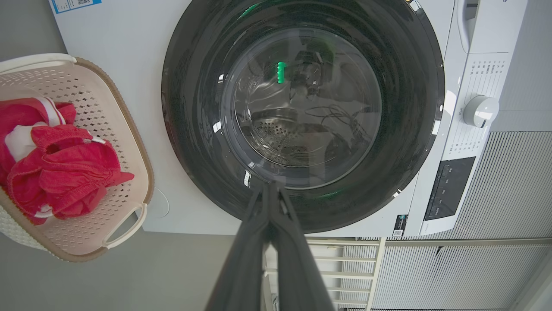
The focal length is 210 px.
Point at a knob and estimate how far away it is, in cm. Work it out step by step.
Position in the image: (481, 110)
Opposite edges: (475, 126), (485, 95)
Span in pixels = √((485 − 475)² + (126 − 95)²) = 33 px
True span ≈ 5.1 cm
Depth = focal length × true span ÷ span in pixels = 210 × 5.1 ÷ 33 = 32.5 cm
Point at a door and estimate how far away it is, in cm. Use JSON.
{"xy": [194, 143], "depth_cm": 38.9}
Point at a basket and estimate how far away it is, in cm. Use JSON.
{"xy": [129, 130], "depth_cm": 40.7}
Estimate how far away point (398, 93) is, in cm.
32.7
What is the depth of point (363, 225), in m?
0.449
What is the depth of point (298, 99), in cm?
38.9
